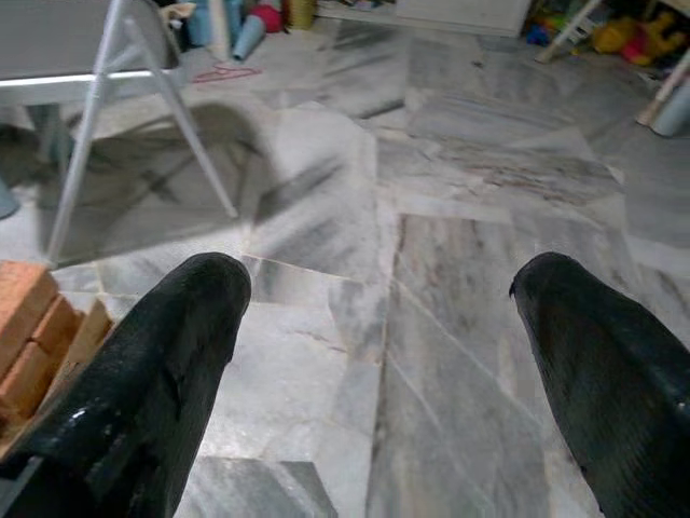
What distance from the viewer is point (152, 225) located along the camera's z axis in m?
1.032

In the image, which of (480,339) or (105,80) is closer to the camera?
(105,80)

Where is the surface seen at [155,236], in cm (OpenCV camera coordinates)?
(-43.4, -4.1, 101.0)

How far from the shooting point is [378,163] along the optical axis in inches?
49.35

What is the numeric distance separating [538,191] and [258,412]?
0.944 m

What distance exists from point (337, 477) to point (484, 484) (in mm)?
244

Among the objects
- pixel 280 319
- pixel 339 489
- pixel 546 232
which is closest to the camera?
pixel 339 489

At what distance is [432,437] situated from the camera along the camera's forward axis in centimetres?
76.9

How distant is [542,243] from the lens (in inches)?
43.06

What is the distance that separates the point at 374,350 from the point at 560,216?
25.94 inches

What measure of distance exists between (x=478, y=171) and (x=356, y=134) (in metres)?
0.378

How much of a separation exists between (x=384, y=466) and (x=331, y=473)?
89mm

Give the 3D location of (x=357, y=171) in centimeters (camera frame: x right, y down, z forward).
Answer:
(3.5, -23.1, 122.0)

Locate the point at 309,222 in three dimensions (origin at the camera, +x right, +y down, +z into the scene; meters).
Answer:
(-0.085, -0.077, 1.077)

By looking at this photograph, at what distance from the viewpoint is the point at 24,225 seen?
3.297 feet

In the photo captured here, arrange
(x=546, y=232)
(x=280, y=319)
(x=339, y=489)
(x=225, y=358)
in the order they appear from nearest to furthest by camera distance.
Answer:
(x=225, y=358)
(x=339, y=489)
(x=280, y=319)
(x=546, y=232)

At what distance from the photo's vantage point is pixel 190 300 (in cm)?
7.5

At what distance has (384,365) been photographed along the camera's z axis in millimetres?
850

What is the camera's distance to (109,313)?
0.870 metres

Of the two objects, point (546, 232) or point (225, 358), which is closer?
point (225, 358)

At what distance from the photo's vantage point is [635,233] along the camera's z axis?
3.759 ft

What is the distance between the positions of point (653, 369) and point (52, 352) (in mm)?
852
